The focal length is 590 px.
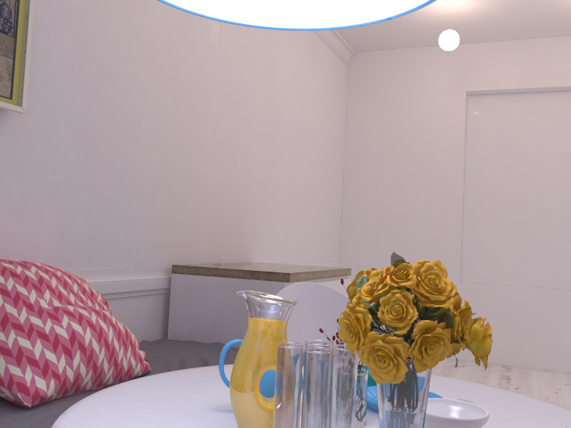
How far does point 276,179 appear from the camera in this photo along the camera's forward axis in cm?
434

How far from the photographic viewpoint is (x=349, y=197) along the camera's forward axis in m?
5.82

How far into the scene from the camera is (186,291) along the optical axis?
299 cm

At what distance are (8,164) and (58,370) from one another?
2.70 ft

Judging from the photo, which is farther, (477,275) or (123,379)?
(477,275)

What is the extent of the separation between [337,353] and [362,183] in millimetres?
4869

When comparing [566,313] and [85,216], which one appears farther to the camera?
[566,313]

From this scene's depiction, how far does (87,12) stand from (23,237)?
3.22 ft

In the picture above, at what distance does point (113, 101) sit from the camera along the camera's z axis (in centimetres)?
264

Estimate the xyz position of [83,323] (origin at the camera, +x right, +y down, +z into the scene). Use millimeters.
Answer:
(-627, 340, 1837)

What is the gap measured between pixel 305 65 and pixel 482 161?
1.95 meters

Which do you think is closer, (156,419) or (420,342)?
(420,342)

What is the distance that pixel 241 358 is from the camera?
103 cm

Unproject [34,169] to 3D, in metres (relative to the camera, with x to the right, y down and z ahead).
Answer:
(-0.95, -0.17, 2.24)

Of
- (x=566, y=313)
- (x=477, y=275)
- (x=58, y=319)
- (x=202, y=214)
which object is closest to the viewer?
(x=58, y=319)

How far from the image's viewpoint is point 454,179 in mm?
5432

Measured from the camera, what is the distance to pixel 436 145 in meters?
5.52

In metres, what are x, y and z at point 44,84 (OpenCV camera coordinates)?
(-0.92, -0.50, 2.27)

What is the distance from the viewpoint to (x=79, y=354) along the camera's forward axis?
1.78 meters

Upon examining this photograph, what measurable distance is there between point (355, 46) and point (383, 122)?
797mm

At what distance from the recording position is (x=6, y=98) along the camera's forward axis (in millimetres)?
2035

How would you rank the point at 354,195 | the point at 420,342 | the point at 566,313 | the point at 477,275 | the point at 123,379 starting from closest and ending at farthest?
the point at 420,342, the point at 123,379, the point at 566,313, the point at 477,275, the point at 354,195

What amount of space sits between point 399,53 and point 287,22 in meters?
4.82
